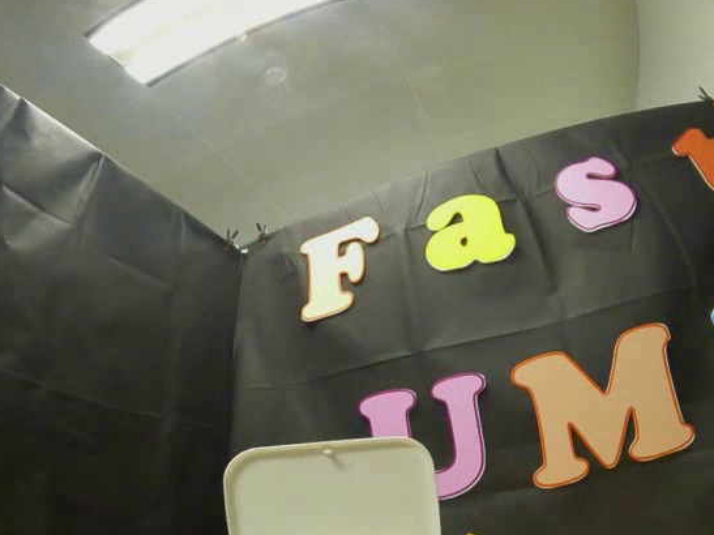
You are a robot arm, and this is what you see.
Distance from camera: which is greater, the spot at 47,99 or the spot at 508,369?
a. the spot at 47,99
b. the spot at 508,369
a. the spot at 47,99
Checking: how far is the spot at 333,466 from my camera right now?
a. 9.1 cm
b. 16.9 cm
c. 4.9 cm
d. 31.4 cm
d. 31.4 cm
The spot at 555,80 or the spot at 294,449, farther from camera?
a. the spot at 555,80
b. the spot at 294,449
a. the spot at 555,80
how far away is the spot at 343,226 from the camera in this shot
a. 57.4 cm
b. 121.7 cm
c. 12.8 cm
d. 27.1 cm
b. 121.7 cm
From the camera, how far is the spot at 372,243?
a. 430.7 cm
b. 57.4 cm
c. 220.0 cm
d. 112.4 cm
d. 112.4 cm
Distance between the spot at 343,226 and the spot at 47,99 please
a. 208.7 cm
b. 135.5 cm
c. 321.4 cm
a. 208.7 cm
